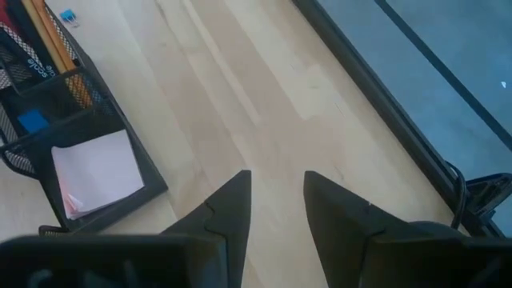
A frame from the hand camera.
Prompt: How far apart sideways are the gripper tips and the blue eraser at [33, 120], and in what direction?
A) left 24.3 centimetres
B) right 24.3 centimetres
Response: A

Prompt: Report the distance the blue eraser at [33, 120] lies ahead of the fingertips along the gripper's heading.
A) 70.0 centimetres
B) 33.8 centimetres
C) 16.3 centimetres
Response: C

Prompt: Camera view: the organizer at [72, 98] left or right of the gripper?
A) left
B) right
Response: A

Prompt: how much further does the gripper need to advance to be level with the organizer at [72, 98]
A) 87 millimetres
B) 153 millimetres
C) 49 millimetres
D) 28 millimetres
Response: B

